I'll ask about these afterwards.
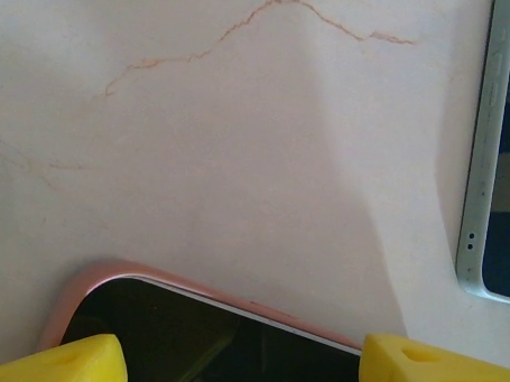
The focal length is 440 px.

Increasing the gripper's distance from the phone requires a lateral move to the left.
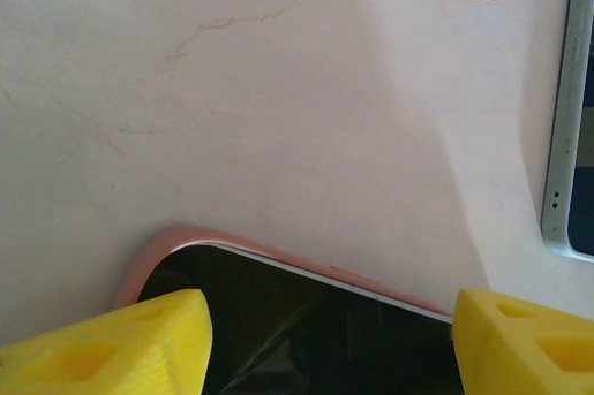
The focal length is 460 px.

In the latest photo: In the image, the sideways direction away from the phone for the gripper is left.
